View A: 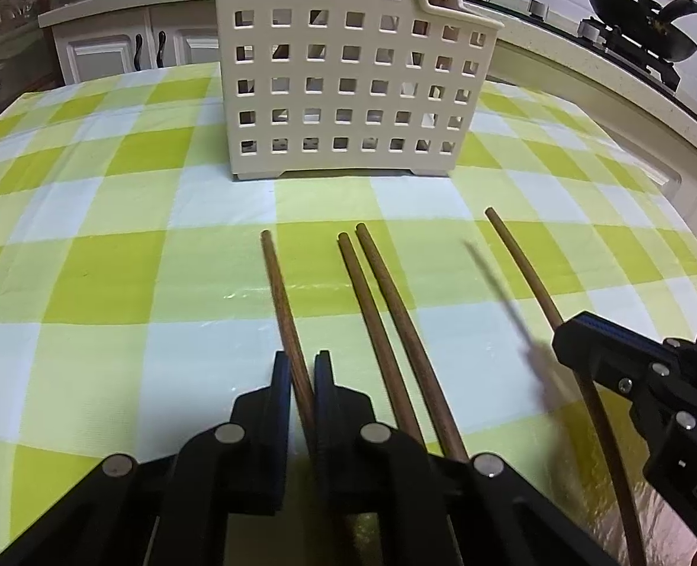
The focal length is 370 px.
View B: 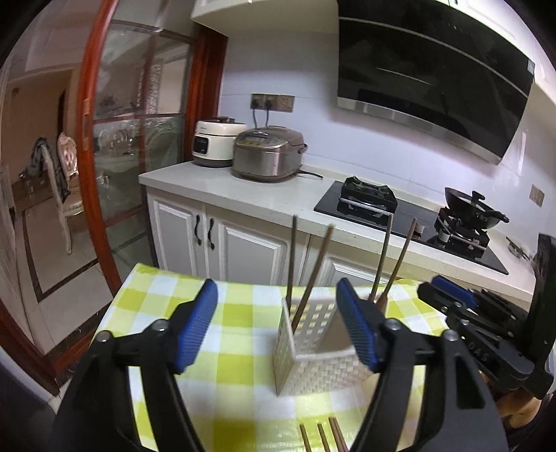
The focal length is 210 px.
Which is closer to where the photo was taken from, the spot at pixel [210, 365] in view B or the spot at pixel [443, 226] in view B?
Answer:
the spot at pixel [210, 365] in view B
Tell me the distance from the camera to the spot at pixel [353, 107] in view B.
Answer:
82.3cm
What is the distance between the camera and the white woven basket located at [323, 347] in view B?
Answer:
28.8cm
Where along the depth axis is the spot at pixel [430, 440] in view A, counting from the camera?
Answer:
12.1cm
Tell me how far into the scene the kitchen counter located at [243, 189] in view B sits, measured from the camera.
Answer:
73.1cm
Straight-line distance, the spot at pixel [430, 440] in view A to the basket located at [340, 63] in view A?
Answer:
16.9cm
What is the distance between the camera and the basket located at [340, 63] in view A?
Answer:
15.4cm
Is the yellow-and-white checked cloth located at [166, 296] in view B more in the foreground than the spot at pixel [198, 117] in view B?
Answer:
yes
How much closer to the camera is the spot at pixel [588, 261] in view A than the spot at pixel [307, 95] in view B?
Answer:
74.8cm
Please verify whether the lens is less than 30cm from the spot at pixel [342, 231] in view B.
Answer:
no
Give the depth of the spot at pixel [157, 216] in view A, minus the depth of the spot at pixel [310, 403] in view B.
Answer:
-6.1cm
